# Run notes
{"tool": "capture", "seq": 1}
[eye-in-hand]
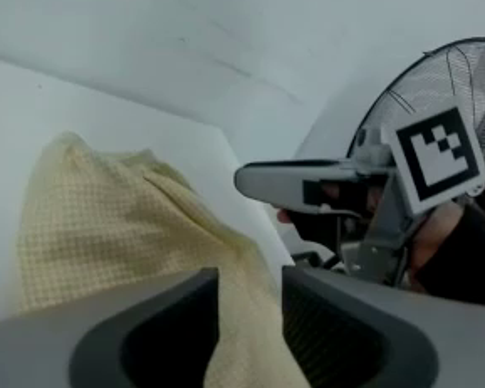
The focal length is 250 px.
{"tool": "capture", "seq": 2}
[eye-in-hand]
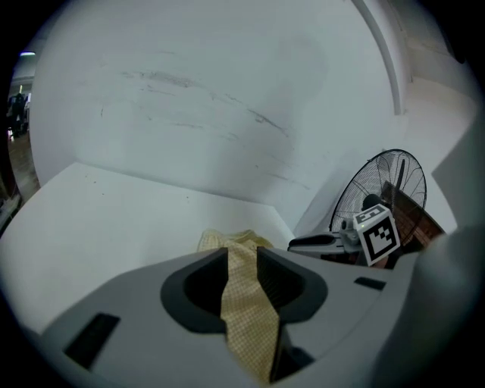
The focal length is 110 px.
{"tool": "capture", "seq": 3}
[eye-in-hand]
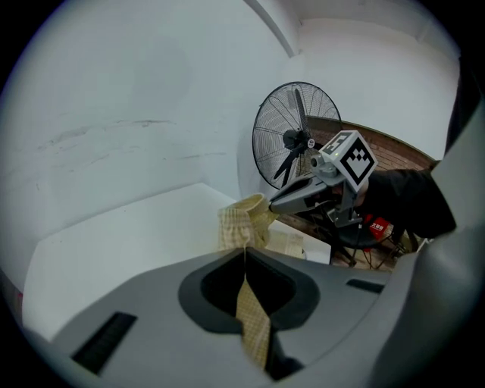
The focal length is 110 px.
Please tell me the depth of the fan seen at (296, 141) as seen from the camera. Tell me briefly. About 715 millimetres.
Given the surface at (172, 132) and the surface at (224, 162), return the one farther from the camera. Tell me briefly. The surface at (224, 162) is deeper.
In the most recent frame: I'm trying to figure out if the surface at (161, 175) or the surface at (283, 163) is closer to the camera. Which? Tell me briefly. Going with the surface at (161, 175).
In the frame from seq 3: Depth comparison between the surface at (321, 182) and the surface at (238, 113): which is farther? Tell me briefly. The surface at (238, 113) is further.
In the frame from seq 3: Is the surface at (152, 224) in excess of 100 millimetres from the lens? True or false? true
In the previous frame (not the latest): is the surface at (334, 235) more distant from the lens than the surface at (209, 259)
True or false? true
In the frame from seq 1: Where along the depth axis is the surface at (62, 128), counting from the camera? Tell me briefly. About 301 millimetres.
